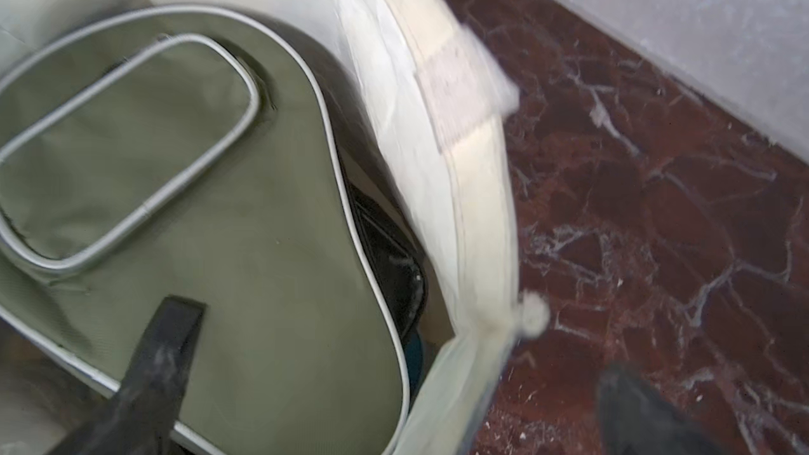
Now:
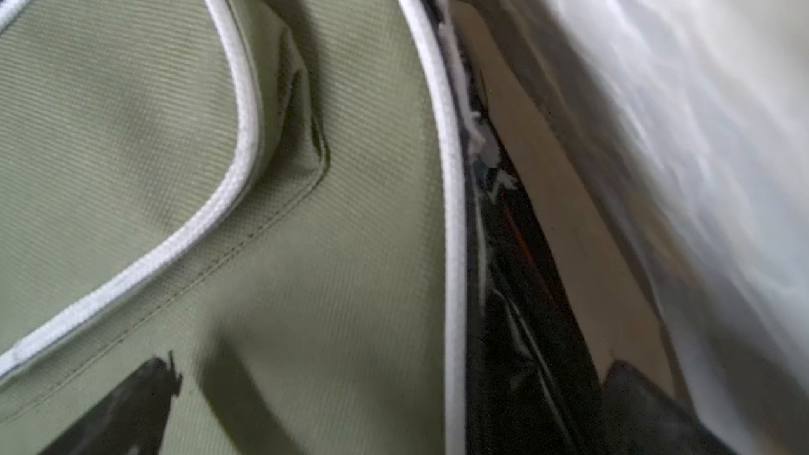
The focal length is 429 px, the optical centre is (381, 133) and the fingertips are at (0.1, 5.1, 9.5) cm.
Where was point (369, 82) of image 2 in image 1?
[290, 85]
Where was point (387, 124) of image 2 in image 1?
[299, 96]
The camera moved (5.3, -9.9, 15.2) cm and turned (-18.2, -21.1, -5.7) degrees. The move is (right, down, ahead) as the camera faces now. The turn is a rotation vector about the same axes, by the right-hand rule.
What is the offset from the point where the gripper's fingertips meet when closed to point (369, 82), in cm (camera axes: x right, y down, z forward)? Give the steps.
Match in image 1: (290, 85)
Lens distortion: small
With the camera's turn undone = (290, 85) rotated by (18.2, 21.1, 5.7) degrees = (463, -65)
Disparity in y = -65 − 82 = -147 px
Pixels from centre = -65 − 133 = -198 px
Depth = (focal length × move down − pixels from centre × move ahead) / disparity = (429 × (-9.9) − (-198) × 15.2) / (-147) = (-4247.1 − (-3009.6)) / (-147) = -1237.5 / (-147) = 8.4 cm
Right of the camera = (x − centre x) × depth / focal length = (369 − 381) × 8.4 / 429 = -0.2 cm
Down from the camera = (y − centre y) × depth / focal length = (82 − 133) × 8.4 / 429 = -1.0 cm
From the fingertips = (right, down, depth) − fingertips = (-0.2, -1.0, 8.4) − (0.1, 5.1, 9.5) = (-0.3, -6.1, -1.1) cm
Between the fingers? no
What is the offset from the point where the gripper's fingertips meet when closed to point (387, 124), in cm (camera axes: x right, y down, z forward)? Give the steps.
Match in image 1: (299, 96)
Lens distortion: small
With the camera's turn undone = (299, 96) rotated by (18.2, 21.1, 5.7) degrees = (472, -52)
Disparity in y = -52 − 124 = -176 px
Pixels from centre = -52 − 133 = -185 px
Depth = (focal length × move down − pixels from centre × move ahead) / disparity = (429 × (-9.9) − (-185) × 15.2) / (-176) = (-4247.1 − (-2812)) / (-176) = -1435.1 / (-176) = 8.2 cm
Right of the camera = (x − centre x) × depth / focal length = (387 − 381) × 8.2 / 429 = 0.1 cm
Down from the camera = (y − centre y) × depth / focal length = (124 − 133) × 8.2 / 429 = -0.2 cm
From the fingertips = (right, down, depth) − fingertips = (0.1, -0.2, 8.2) − (0.1, 5.1, 9.5) = (0.0, -5.3, -1.3) cm
Between the fingers? no
